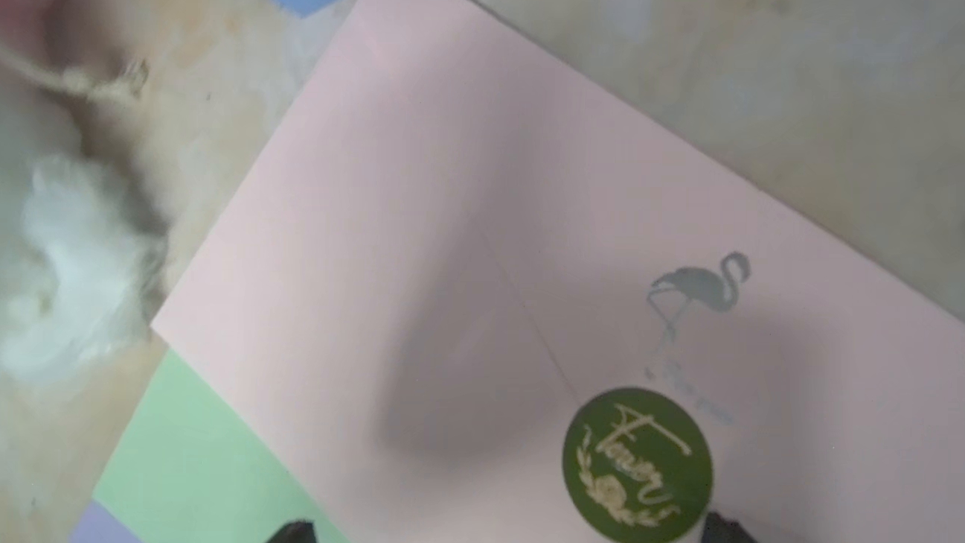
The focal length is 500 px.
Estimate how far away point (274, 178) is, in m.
0.136
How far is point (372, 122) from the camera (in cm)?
12.6
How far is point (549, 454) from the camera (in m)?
0.111
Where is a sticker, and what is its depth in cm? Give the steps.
Pixel: (638, 467)
Endpoints: (573, 500), (702, 435)
Span in pixels = √((702 − 573)² + (500 − 435)²) = 144 px
Actual span ≈ 3.0 cm
Distance from the camera = focal length × actual span / span in pixels = 500 × 3.0 / 144 = 10.4 cm
